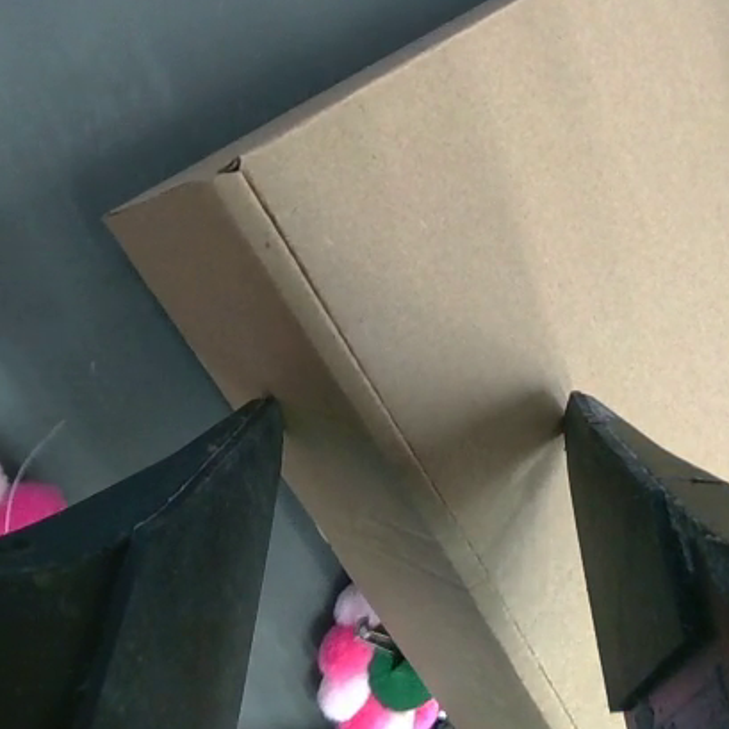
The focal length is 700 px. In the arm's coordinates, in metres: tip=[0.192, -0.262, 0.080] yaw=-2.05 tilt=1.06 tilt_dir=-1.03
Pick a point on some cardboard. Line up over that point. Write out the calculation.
Cardboard: pixel (626, 189)
Going straight down, the gripper lands at: (423, 413)
Gap right in the image ≈ 0.048 m
Gap up in the image ≈ 0.050 m
Image right, in the arm's axes = (cos(yaw), sin(yaw)) = (cos(-2.05), sin(-2.05)) = (-0.461, -0.887)
Image up, in the arm's axes = (-sin(yaw), cos(yaw)) = (0.887, -0.461)
Move = gap right × image right + gap up × image up = 0.048 × (-0.461, -0.887) + 0.050 × (0.887, -0.461) = (0.022, -0.066) m
New position = tip + move = (0.192, -0.262) + (0.022, -0.066) = (0.214, -0.328) m
Distance to move = √(0.022² + (-0.066)²) = 0.070 m
Lined up before moving (within 0.02 m)? 0.070 ≥ 0.02, so no
